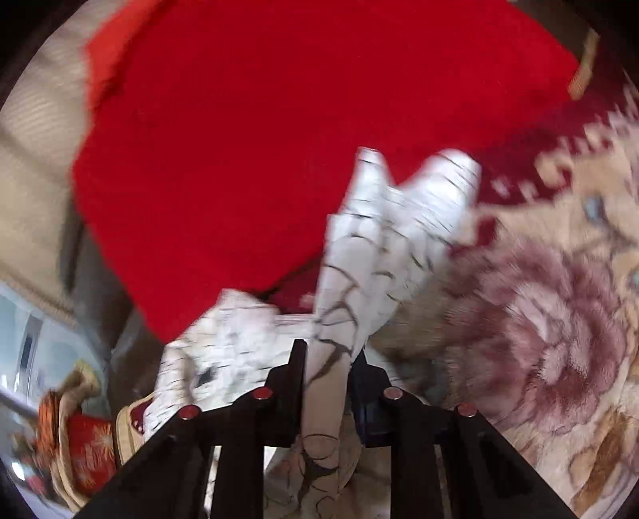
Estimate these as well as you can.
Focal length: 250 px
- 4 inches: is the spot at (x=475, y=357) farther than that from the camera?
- Yep
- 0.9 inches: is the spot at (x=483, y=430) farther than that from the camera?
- Yep
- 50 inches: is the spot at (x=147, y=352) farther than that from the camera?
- Nope
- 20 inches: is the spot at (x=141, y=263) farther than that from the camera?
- Nope
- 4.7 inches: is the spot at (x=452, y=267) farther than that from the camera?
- Yep
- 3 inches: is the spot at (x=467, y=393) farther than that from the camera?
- Yep
